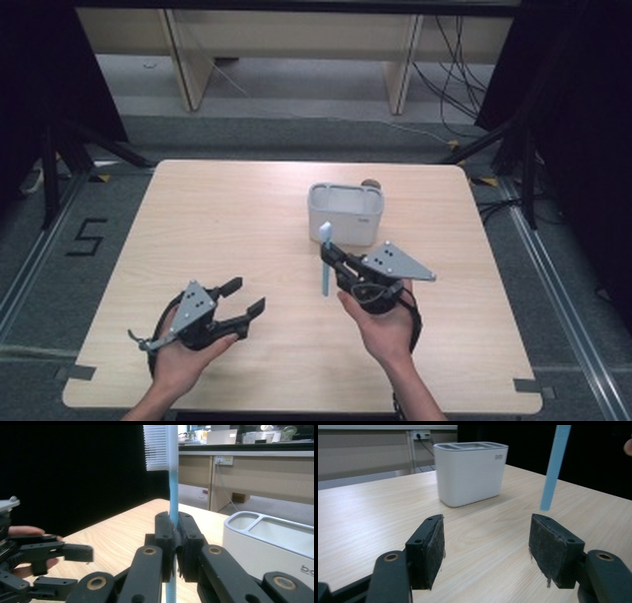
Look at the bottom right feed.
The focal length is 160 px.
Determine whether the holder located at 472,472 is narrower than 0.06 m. no
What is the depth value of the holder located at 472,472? 30.7 cm
